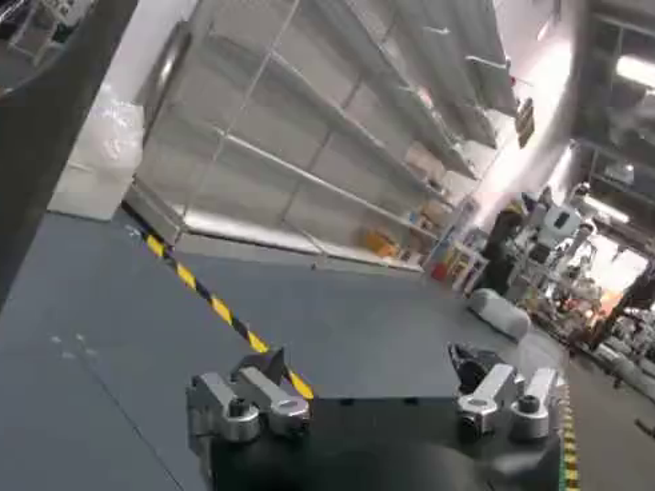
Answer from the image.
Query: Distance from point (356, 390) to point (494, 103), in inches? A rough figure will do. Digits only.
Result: 115
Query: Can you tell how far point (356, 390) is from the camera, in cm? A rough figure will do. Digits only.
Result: 130
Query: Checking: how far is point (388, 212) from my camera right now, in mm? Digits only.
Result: 3459
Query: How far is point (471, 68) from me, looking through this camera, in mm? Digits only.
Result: 2880
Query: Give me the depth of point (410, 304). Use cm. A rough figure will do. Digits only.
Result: 303
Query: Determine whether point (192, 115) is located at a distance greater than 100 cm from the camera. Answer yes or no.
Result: Yes.
